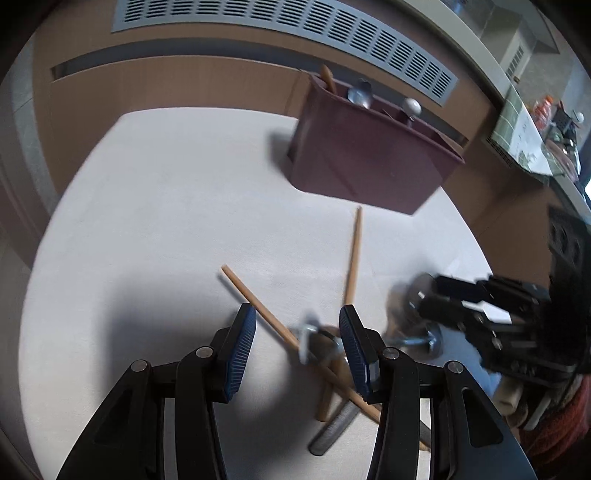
* **further back: pixel (157,343) or pixel (483,224):** Pixel (483,224)
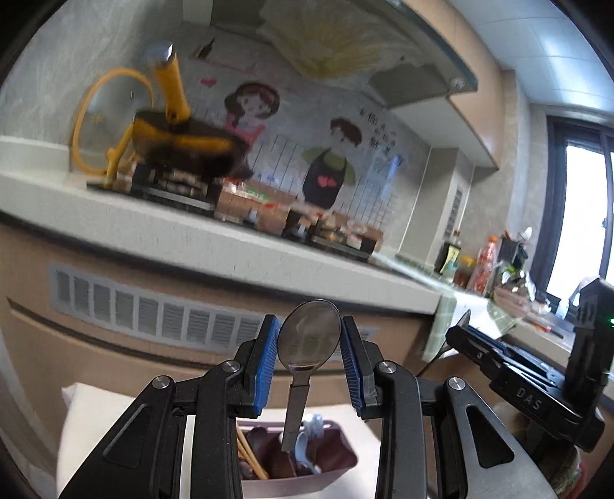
* **further back: pixel (263,336) or pixel (415,190):** Pixel (415,190)
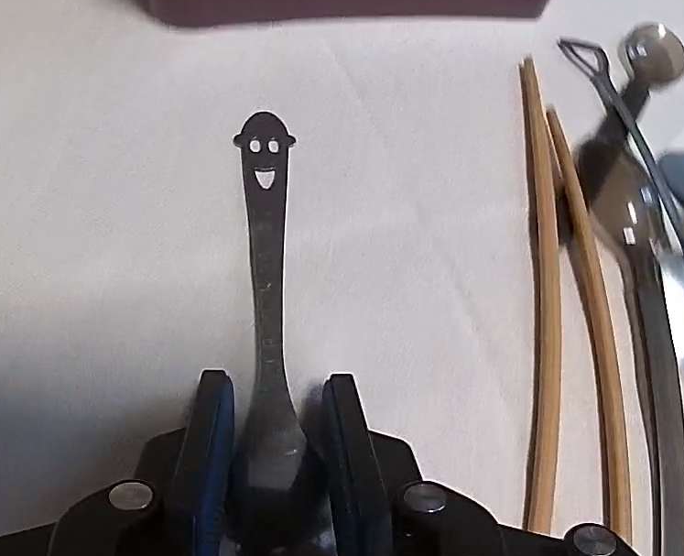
* **further back: pixel (96,458) or pixel (559,110):** Pixel (559,110)
